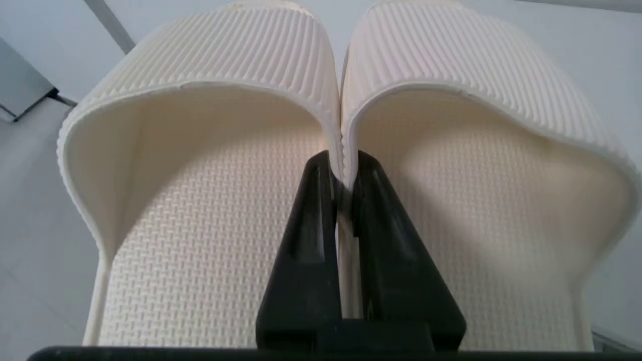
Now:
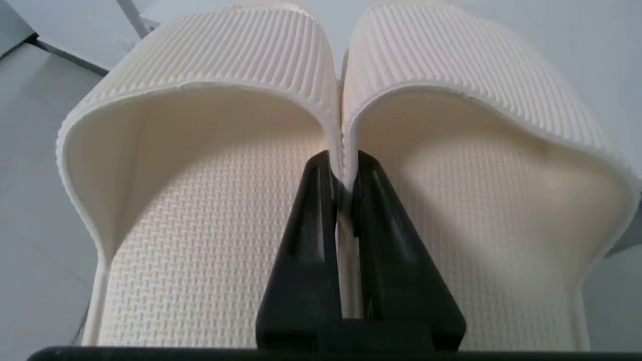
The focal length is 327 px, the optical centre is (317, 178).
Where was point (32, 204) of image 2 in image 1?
[54, 266]
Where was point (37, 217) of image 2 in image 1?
[59, 280]
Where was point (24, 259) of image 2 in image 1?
[46, 328]
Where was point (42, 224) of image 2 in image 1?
[64, 288]
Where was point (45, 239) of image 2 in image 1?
[67, 304]
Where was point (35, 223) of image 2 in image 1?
[57, 287]
